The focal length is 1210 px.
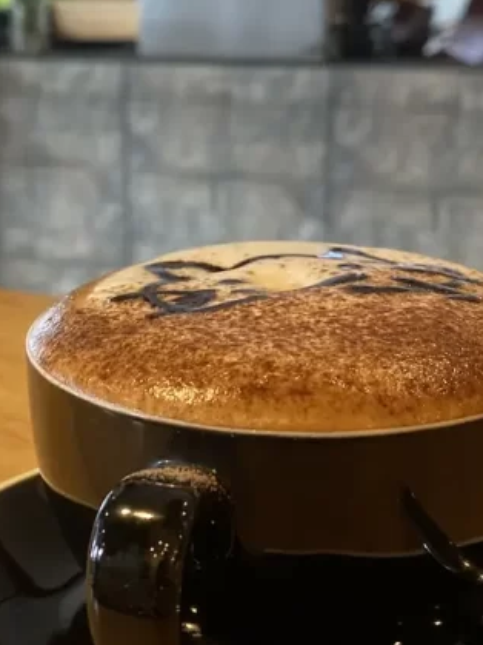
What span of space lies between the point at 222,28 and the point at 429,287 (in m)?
2.03

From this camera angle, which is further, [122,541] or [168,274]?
[168,274]

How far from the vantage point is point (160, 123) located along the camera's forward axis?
231 cm

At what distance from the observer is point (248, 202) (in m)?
2.27

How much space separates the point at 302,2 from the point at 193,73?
0.24 metres

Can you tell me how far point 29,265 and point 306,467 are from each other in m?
2.29

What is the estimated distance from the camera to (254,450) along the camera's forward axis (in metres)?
0.30

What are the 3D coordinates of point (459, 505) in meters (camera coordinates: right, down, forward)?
(0.05, 0.05, 0.31)

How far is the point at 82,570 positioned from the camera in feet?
1.28

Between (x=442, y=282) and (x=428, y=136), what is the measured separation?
5.95 ft

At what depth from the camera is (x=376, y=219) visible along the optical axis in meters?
2.20

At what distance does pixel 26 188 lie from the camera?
2.50m

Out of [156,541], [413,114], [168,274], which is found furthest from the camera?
[413,114]

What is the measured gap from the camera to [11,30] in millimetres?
2522

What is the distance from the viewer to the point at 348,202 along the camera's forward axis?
2.21m

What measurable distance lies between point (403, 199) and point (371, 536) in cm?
190

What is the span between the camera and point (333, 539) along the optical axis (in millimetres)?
306

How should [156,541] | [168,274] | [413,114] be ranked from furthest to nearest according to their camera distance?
[413,114], [168,274], [156,541]

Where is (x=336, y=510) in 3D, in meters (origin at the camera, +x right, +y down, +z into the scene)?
(0.02, 0.05, 0.30)

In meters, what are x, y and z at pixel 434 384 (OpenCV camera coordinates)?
(0.05, 0.02, 0.31)

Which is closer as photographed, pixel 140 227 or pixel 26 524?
pixel 26 524

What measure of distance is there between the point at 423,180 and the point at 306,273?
1814 millimetres

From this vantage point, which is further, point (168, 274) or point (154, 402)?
point (168, 274)
